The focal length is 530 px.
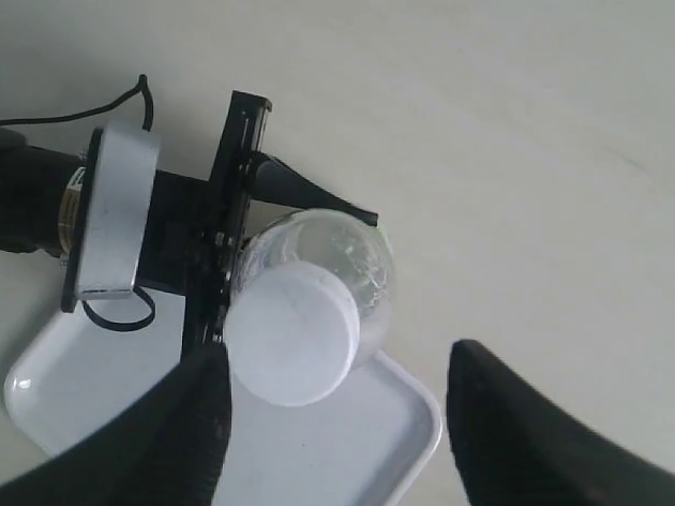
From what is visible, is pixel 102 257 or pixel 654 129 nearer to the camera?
pixel 102 257

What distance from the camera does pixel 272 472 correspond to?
0.371m

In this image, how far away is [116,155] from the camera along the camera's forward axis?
21.4cm

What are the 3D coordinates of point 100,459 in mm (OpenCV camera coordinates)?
(-32, 28, 73)

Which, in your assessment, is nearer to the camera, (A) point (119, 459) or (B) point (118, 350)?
(A) point (119, 459)

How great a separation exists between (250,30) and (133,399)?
0.284 metres

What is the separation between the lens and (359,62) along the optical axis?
1.286ft

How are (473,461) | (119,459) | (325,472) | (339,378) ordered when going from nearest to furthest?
1. (119,459)
2. (473,461)
3. (339,378)
4. (325,472)

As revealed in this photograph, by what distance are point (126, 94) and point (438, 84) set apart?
0.768ft

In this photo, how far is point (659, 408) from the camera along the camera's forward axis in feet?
1.194

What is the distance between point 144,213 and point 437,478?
0.879ft

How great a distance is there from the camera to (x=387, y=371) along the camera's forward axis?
1.218 ft

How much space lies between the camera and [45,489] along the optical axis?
6.6 centimetres

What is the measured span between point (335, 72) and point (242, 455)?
283 mm

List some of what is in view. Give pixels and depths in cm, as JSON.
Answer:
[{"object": "cap", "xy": [294, 330], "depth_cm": 15.1}]

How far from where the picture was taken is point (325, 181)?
386 millimetres

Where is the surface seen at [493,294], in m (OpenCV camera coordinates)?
(0.110, 0.029, 0.375)

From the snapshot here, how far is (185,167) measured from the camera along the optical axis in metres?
0.391
